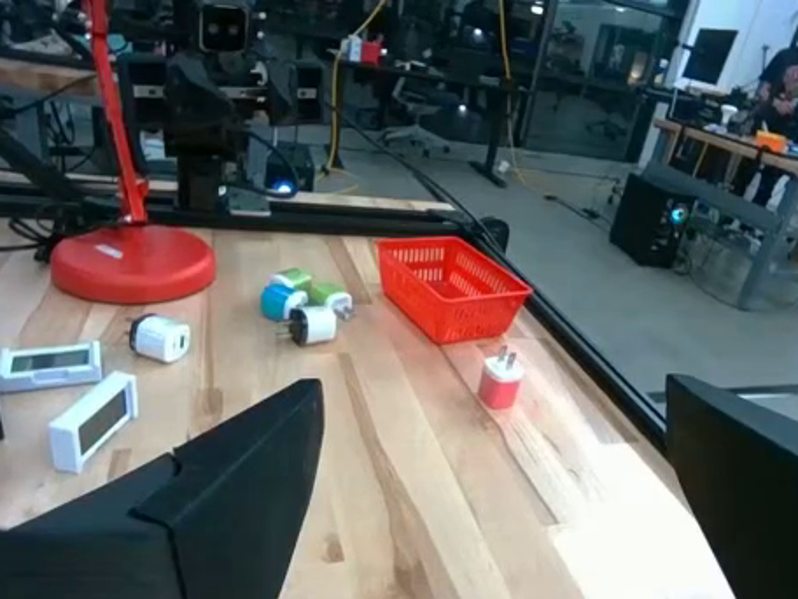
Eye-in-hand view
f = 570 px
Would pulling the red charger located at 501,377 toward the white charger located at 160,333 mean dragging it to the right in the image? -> no
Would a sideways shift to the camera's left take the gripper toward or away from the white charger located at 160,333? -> toward
